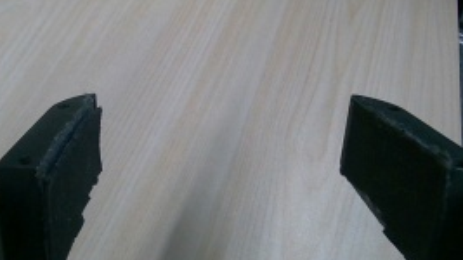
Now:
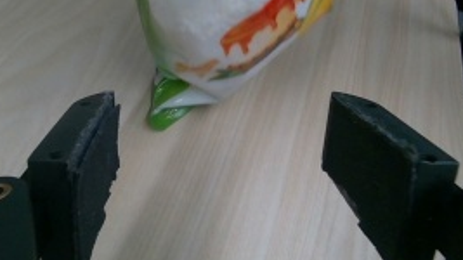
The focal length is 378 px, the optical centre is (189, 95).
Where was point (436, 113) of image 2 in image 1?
[422, 2]
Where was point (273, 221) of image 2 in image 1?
[253, 84]
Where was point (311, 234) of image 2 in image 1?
[289, 96]
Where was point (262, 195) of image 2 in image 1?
[244, 63]
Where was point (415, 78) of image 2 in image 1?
out of view
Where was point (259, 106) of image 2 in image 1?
out of view
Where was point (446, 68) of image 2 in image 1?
out of view
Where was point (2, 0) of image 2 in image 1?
out of view
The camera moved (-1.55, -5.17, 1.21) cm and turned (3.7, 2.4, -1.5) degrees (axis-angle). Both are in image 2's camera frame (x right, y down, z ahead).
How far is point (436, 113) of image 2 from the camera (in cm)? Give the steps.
In image 1: (422, 2)
Lens distortion: small
Corrected for the turn = (422, 2) rotated by (-3.7, -2.4, 1.5) degrees = (400, 35)
Disparity in y = 35 - 113 = -78 px
Pixels from centre = 35 - 95 = -60 px
Depth = (focal length * move down - pixels from centre * move ahead) / disparity = (378 * (-5.17) - (-60) * 1.21) / (-78) = (-1954.26 - (-72.6)) / (-78) = -1881.66 / (-78) = 24.1 cm
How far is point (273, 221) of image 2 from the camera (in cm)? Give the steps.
In image 1: (253, 84)
Lens distortion: small
Corrected for the turn = (253, 84) rotated by (-3.7, -2.4, 1.5) degrees = (237, 110)
Disparity in y = 110 - 221 = -111 px
Pixels from centre = 110 - 95 = 15 px
Depth = (focal length * move down - pixels from centre * move ahead) / disparity = (378 * (-5.17) - 15 * 1.21) / (-111) = (-1954.26 - 18.15) / (-111) = -1972.41 / (-111) = 17.8 cm
